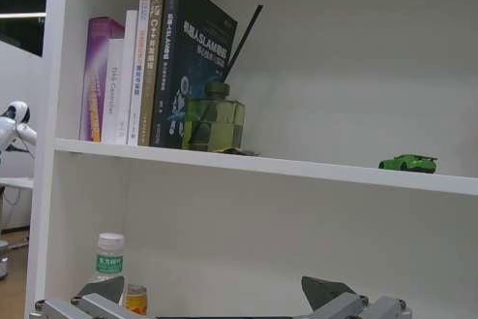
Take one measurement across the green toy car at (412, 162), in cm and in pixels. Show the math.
True size: about 7.1 cm
Endpoints: (382, 160), (436, 165)
Size in pixels = sqrt((436 - 382)^2 + (165 - 160)^2) = 54 px
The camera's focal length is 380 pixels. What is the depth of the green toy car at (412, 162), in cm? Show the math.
Distance from the camera = focal length * true size / size in pixels = 380 * 7.1 / 54 = 50.0 cm
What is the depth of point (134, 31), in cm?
59.2
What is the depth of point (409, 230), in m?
0.64
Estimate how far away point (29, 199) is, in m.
4.63
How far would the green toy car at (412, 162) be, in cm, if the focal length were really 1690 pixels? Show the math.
Distance from the camera = focal length * true size / size in pixels = 1690 * 7.1 / 54 = 222.2 cm
